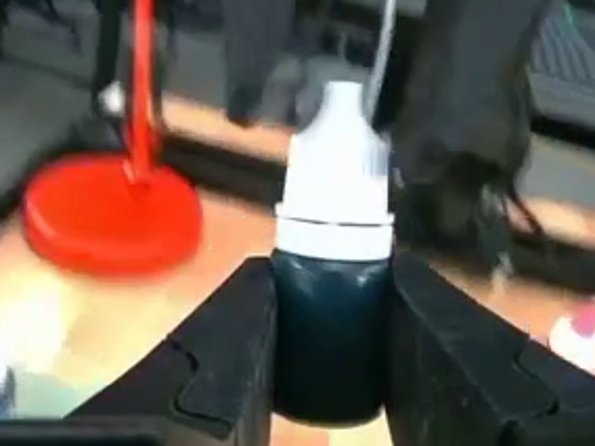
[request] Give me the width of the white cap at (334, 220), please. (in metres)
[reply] 0.015 metres
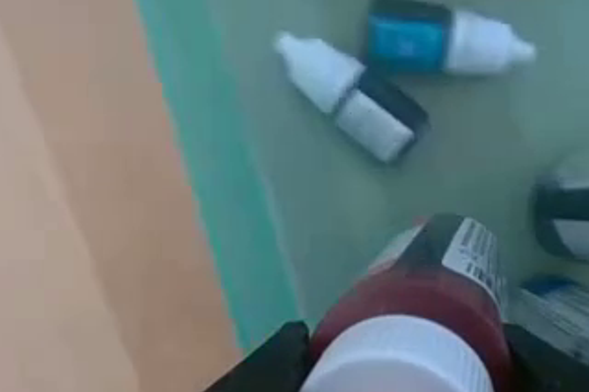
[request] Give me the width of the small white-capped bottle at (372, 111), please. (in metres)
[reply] 0.017 metres
